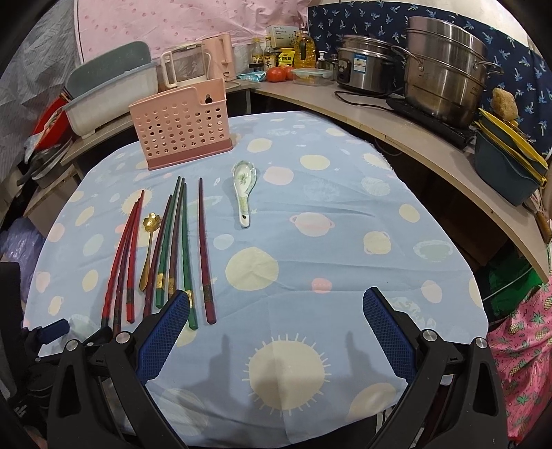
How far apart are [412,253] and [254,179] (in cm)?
24.4

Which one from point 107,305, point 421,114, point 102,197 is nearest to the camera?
point 107,305

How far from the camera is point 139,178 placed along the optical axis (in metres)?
0.355

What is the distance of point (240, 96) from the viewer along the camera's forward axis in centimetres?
73.7

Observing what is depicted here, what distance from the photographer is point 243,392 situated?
0.442 feet

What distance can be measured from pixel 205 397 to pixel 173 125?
407 mm

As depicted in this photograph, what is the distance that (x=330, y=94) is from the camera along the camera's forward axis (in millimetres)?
635

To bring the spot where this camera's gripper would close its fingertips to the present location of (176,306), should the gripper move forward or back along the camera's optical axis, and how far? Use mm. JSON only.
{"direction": "back", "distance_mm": 38}

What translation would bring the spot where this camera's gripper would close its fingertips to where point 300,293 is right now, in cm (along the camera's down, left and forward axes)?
(2.1, -2.1, 6.6)

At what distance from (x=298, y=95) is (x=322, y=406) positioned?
0.777 m

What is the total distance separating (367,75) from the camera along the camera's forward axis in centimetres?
60.4

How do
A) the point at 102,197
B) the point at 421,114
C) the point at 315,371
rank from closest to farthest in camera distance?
the point at 315,371, the point at 102,197, the point at 421,114

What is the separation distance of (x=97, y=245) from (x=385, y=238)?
1.331 feet

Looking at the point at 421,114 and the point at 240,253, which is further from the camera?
the point at 421,114

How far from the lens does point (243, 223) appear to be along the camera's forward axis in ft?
0.843

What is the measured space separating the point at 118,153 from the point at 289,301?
0.633 m

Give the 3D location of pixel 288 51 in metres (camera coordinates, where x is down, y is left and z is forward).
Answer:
(-0.941, -0.057, 0.821)

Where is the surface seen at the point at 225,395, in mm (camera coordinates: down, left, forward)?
(131, 42, 132)

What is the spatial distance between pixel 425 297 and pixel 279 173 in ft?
0.894

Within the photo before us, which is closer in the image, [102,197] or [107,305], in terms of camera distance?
[107,305]

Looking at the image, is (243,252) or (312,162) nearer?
(243,252)

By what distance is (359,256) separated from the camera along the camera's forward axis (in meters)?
0.223

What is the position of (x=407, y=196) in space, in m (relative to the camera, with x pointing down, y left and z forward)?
(-0.059, -0.209, 0.296)

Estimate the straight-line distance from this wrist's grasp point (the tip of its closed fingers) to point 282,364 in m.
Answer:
0.075

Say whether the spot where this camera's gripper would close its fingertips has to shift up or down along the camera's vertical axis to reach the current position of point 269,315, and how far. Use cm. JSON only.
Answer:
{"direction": "down", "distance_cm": 3.8}

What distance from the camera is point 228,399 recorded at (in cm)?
13.0

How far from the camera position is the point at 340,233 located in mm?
246
